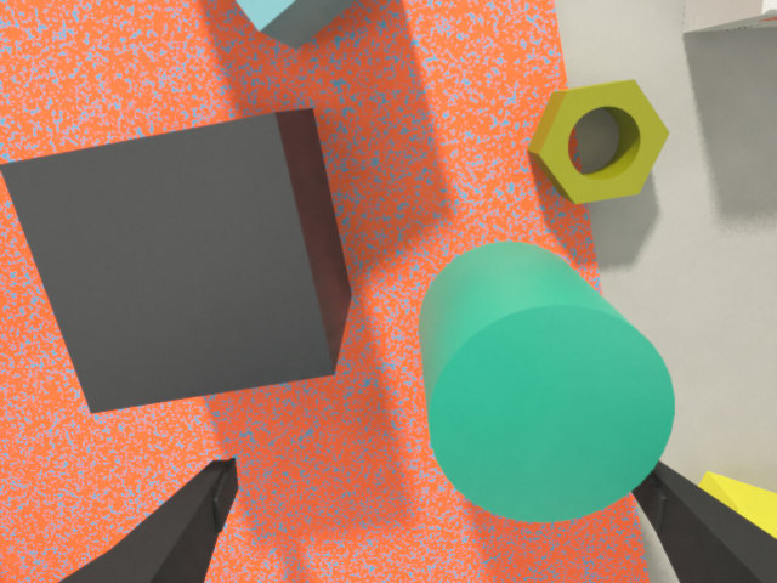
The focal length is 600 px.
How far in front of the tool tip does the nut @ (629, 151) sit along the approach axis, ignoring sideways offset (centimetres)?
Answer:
About 1.6 centimetres
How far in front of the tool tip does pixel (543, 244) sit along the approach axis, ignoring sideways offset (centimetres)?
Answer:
About 2.5 centimetres
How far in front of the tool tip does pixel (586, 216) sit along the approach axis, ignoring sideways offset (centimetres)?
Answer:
About 2.5 centimetres
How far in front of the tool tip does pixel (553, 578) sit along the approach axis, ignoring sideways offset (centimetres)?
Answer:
About 2.4 centimetres
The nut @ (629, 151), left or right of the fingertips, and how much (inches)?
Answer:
1.8 inches to the right
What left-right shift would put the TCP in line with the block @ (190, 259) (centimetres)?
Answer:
4.7 centimetres to the left
